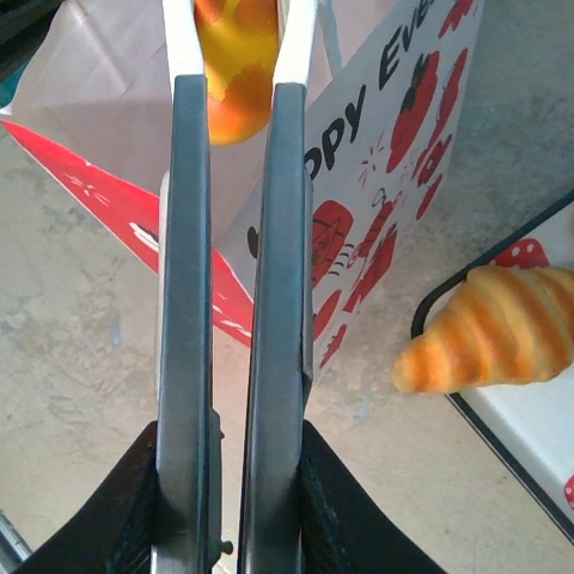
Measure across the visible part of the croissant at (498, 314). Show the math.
Physical span ≈ 7.6 cm
Endpoints: (498, 267), (498, 383)
Span in the image = 383 − 267 = 116 px
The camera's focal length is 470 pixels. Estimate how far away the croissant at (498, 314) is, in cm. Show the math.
Depth = focal length × physical span / span in the image = 470 × 7.6 / 116 = 30.8 cm
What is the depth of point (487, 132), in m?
0.397
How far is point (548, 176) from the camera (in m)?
0.369
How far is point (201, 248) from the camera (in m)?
0.084
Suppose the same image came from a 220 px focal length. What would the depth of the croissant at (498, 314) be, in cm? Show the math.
Depth = focal length × physical span / span in the image = 220 × 7.6 / 116 = 14.4 cm
